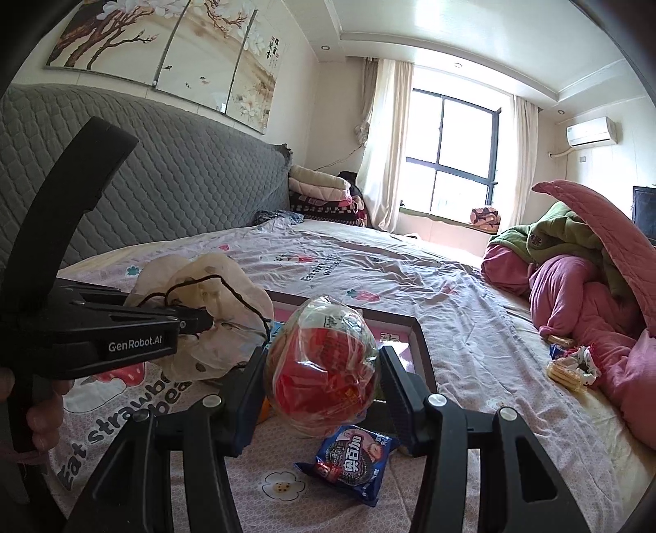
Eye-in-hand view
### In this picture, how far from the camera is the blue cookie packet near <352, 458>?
It's 158 millimeters away.

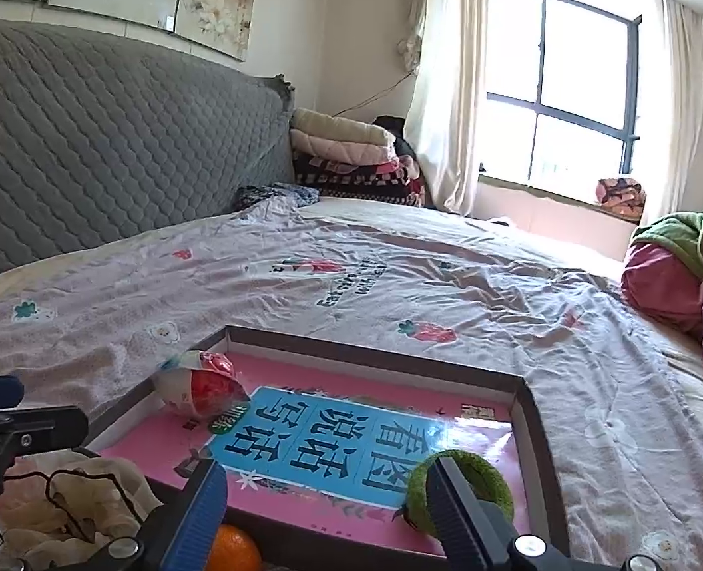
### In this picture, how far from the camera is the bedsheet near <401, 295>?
It's 626 millimeters away.

